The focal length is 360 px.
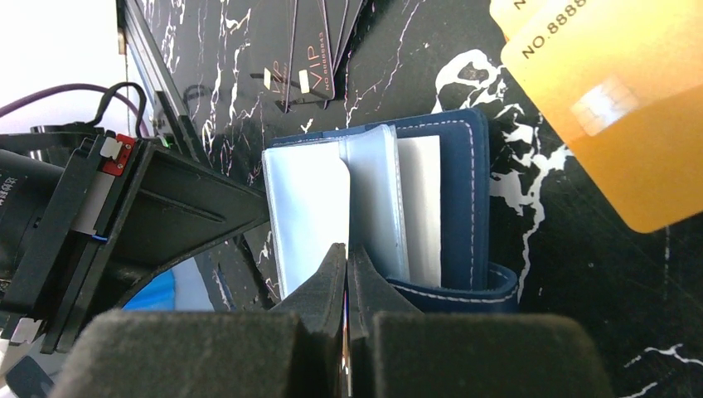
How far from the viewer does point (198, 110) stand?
336mm

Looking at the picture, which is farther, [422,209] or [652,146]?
[422,209]

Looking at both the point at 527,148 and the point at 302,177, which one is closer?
the point at 527,148

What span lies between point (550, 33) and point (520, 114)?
0.082 ft

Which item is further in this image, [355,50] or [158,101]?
[158,101]

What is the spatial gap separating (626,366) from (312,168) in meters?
0.124

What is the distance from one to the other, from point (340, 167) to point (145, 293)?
1.716 feet

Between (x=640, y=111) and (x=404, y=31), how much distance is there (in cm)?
8.4

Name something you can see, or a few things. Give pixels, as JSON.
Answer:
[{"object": "clear leaf", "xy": [377, 199]}]

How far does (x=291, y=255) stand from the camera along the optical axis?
0.598ft

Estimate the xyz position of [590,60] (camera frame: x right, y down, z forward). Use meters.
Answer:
(0.051, -0.031, 0.076)

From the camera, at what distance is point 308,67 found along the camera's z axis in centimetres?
17.6

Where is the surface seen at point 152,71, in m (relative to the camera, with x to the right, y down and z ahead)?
(-0.260, -0.170, 0.463)

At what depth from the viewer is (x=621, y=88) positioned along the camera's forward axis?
0.239ft

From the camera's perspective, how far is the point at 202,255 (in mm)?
402

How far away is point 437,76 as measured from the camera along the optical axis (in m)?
0.123

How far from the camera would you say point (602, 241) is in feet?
0.299

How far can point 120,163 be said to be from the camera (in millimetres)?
168
